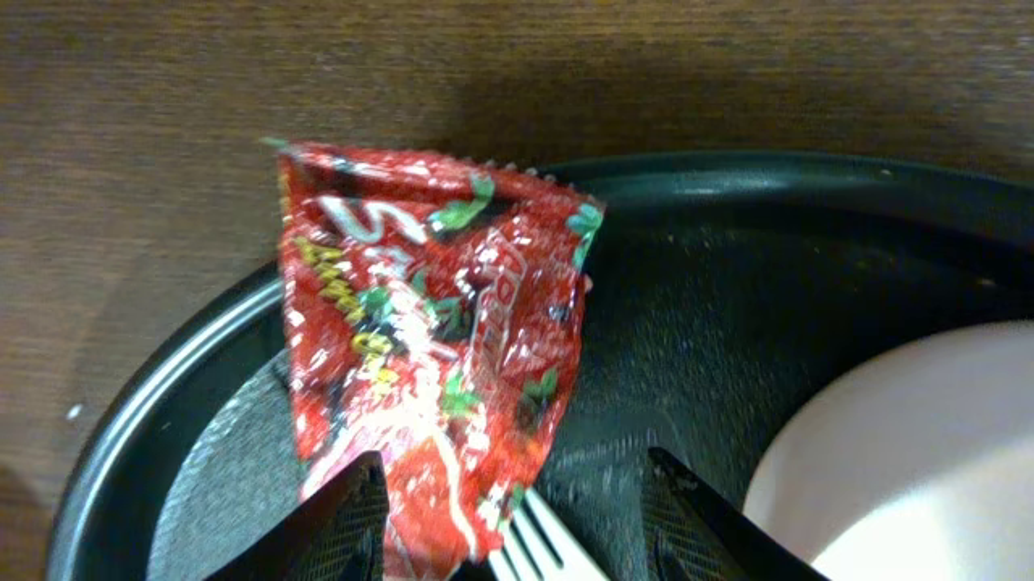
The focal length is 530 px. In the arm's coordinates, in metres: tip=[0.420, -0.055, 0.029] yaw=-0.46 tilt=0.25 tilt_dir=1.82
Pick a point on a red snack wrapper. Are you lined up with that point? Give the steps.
Red snack wrapper: pixel (437, 242)
Spot straight below the gripper: (524, 442)
Offset right in the picture ≈ -0.016 m
Offset up in the picture ≈ 0.040 m
Picture right, in the arm's axes = (cos(yaw), sin(yaw)) = (cos(-0.46), sin(-0.46)) = (0.896, -0.444)
Picture up, in the arm's axes = (-sin(yaw), cos(yaw)) = (0.444, 0.896)
Move = offset right × picture right + offset up × picture up = -0.016 × (0.896, -0.444) + 0.040 × (0.444, 0.896) = (0.003, 0.043) m
Goal = tip + move = (0.420, -0.055) + (0.003, 0.043) = (0.423, -0.012) m
Distance to move = √(0.003² + 0.043²) = 0.043 m
Lined up (within 0.02 m)? 0.043 ≥ 0.02, so no
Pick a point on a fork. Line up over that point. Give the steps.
Fork: pixel (540, 555)
Spot straight below the gripper: (524, 442)
Offset right in the picture ≈ 0.003 m
Offset up in the picture ≈ -0.043 m
Picture right, in the arm's axes = (cos(yaw), sin(yaw)) = (cos(-0.46), sin(-0.46)) = (0.896, -0.444)
Picture up, in the arm's axes = (-sin(yaw), cos(yaw)) = (0.444, 0.896)
Move = offset right × picture right + offset up × picture up = 0.003 × (0.896, -0.444) + (-0.043) × (0.444, 0.896) = (-0.016, -0.040) m
Goal = tip + move = (0.420, -0.055) + (-0.016, -0.040) = (0.404, -0.095) m
Distance to move = √((-0.016)² + (-0.040)²) = 0.043 m
Lined up before moving (within 0.02 m)? 0.043 ≥ 0.02, so no
